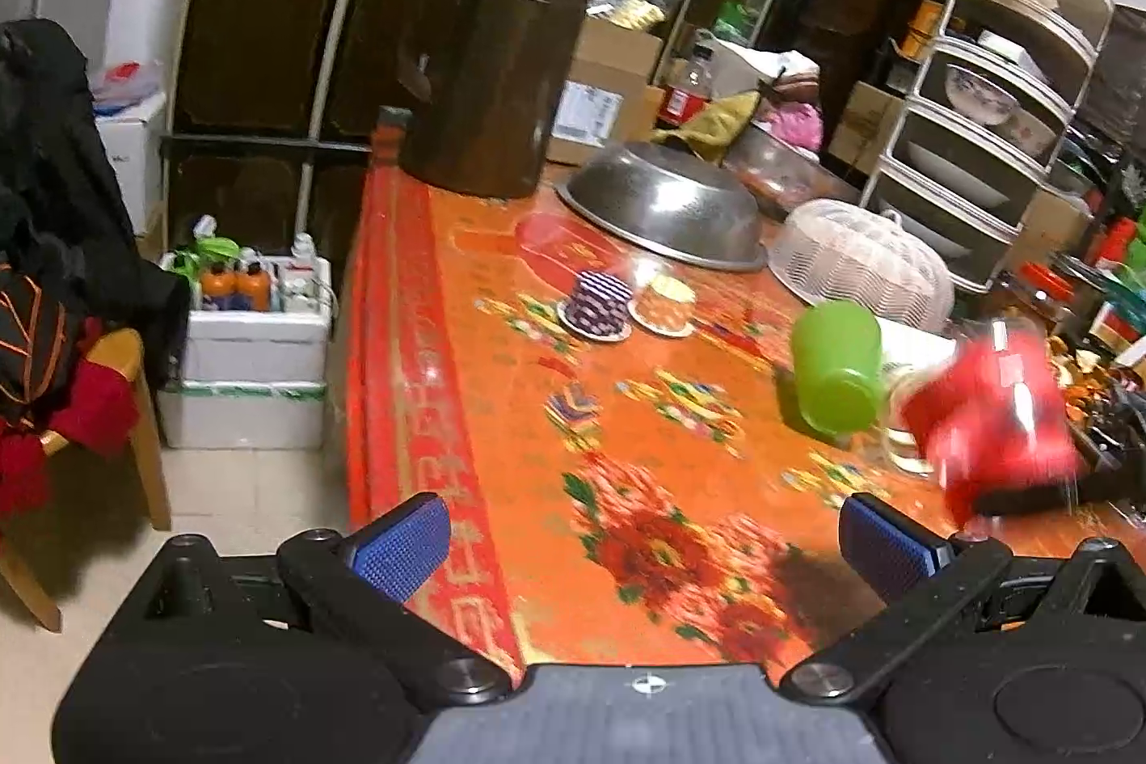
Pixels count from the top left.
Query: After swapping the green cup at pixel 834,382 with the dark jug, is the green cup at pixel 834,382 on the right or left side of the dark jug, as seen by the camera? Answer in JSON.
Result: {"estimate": "left"}
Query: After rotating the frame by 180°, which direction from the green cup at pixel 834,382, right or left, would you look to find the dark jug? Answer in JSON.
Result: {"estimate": "right"}
